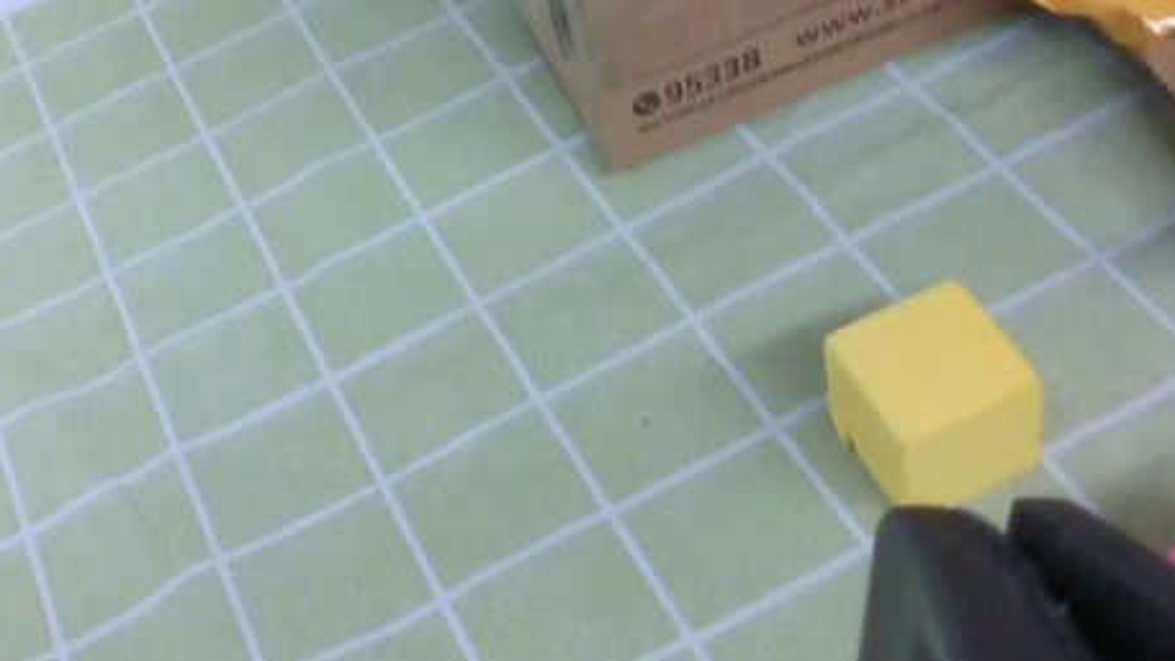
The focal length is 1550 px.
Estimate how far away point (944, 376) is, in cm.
37.3
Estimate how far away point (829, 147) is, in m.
0.480
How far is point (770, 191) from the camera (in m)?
0.476
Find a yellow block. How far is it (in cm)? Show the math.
Pixel: (937, 389)
Endpoints: (892, 305), (979, 494)
Size in the image = √((979 - 892)² + (494 - 305)²) = 208 px
Real size ≈ 5.2 cm
Depth = focal length × real size / size in the image = 1550 × 5.2 / 208 = 38.8 cm
